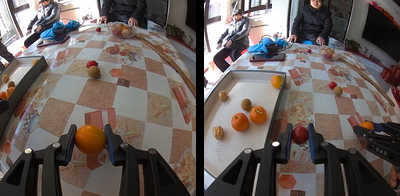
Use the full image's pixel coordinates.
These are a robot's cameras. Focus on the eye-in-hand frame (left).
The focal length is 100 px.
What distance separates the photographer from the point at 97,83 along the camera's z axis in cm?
19.1

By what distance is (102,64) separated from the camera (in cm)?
22.4

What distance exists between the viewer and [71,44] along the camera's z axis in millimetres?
303

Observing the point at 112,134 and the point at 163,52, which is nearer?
the point at 112,134

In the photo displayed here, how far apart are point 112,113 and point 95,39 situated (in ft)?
0.948

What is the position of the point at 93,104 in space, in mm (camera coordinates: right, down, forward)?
(-7, 11, 167)

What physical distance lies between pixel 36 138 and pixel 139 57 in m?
0.313

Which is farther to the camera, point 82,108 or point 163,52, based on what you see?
point 163,52

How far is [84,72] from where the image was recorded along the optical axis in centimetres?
21.1

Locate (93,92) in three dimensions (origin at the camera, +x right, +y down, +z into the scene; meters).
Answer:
(-0.008, -0.010, 0.180)

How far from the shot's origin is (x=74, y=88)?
189 millimetres

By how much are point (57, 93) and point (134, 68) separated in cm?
18.4

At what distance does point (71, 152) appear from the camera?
0.261ft

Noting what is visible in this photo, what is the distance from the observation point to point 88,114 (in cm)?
15.6

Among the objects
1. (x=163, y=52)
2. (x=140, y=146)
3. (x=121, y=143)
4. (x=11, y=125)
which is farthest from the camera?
(x=163, y=52)

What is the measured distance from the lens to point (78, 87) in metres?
0.189

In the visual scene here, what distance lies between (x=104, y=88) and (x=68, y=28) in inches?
17.21
